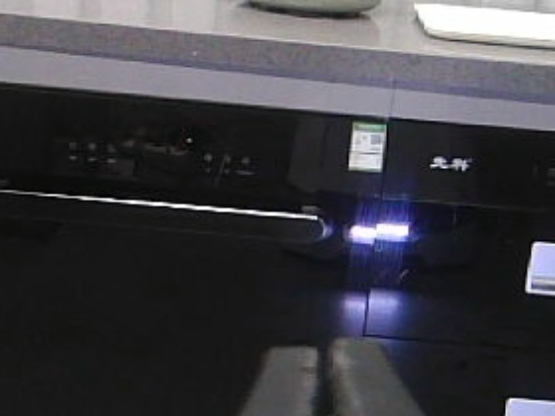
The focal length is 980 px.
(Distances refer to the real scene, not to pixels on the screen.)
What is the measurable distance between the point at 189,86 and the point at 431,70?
0.31 m

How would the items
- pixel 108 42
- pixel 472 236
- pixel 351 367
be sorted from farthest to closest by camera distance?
pixel 472 236, pixel 108 42, pixel 351 367

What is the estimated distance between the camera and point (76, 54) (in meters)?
1.24

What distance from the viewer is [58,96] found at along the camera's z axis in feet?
4.12

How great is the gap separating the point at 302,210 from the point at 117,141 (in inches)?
10.09

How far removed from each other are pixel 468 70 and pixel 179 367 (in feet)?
1.86

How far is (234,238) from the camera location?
1311 mm

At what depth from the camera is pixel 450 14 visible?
1517 millimetres

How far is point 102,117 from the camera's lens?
126.4 cm

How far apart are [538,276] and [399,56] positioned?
1.193 feet

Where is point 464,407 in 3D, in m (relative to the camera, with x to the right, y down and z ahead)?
(0.265, 0.282, 1.396)

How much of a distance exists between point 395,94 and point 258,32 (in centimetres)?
19.3

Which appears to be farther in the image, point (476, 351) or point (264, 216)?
point (476, 351)

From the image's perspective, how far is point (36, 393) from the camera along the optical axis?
1.40m

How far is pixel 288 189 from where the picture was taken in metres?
1.29

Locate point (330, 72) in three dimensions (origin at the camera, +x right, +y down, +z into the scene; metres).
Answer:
(0.066, -0.171, 1.227)

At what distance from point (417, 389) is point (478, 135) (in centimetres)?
37.7

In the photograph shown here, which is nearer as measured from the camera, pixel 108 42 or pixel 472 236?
pixel 108 42

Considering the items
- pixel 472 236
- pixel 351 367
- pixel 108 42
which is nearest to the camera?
pixel 351 367

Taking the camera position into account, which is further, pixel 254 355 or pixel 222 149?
pixel 254 355

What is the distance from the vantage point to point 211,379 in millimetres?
1385

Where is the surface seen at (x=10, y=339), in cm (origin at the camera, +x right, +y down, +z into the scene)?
(-36.4, 17.9, 137.0)

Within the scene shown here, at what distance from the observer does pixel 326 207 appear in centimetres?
129.7
